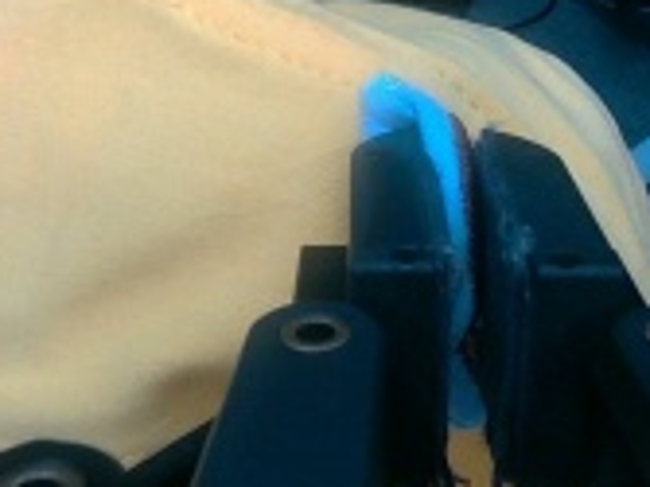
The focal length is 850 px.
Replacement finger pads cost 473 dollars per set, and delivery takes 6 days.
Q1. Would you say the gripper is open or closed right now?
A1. Nearly closed

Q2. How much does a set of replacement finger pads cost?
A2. A set of replacement finger pads costs 473 dollars.

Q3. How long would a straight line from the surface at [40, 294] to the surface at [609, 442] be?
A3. approx. 100 millimeters

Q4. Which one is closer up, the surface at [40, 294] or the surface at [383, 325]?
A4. the surface at [383, 325]

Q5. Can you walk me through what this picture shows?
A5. A dark gripper reaches in from the bottom right, with something bright blue between or beside its two fingers. Behind it, a large piece of pale yellowish or peach fabric fills most of the view, and a dark bluish area shows in the top right corner.

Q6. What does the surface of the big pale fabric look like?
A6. It is mostly plain, with soft folds and shadows and what looks like a seam near the top.

